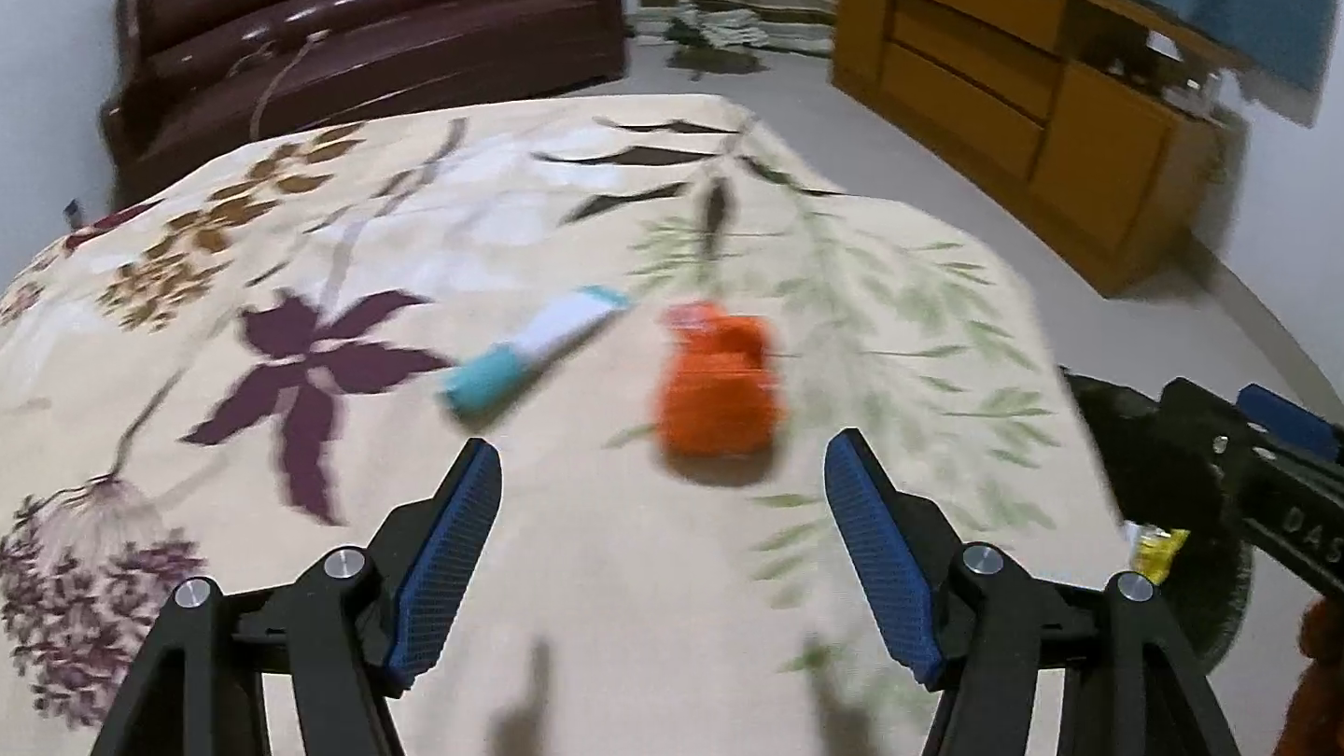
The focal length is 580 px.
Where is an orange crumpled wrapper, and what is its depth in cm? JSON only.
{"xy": [721, 385], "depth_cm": 17.2}
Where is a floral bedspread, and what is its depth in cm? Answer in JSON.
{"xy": [374, 329], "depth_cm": 23.2}
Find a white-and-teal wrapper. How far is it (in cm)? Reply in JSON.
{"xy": [535, 350], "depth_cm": 21.3}
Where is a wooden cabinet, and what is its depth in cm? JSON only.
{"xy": [1028, 87], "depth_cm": 117.4}
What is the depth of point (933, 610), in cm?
6.5
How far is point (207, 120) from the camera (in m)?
1.235
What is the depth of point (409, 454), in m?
0.187
